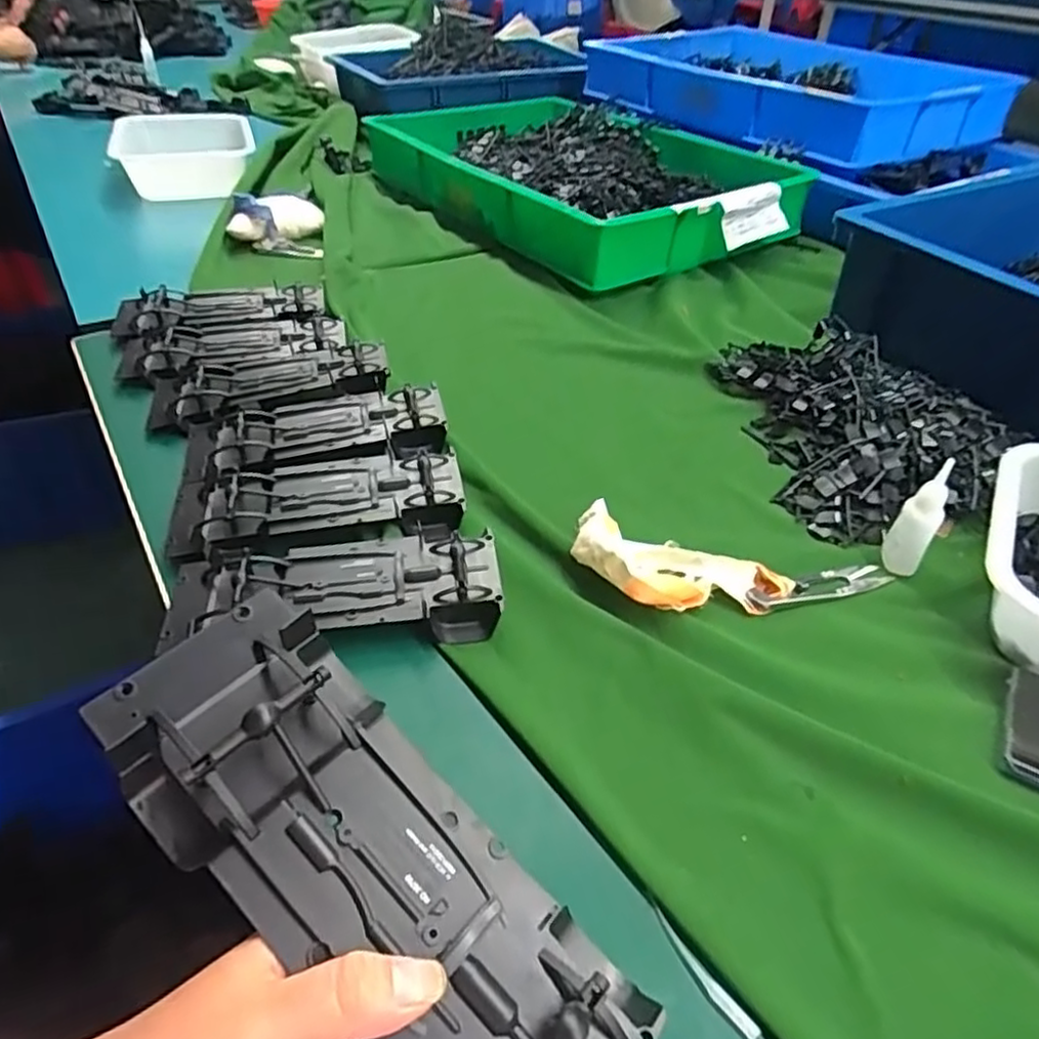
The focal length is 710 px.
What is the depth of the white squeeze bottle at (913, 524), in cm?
46.2
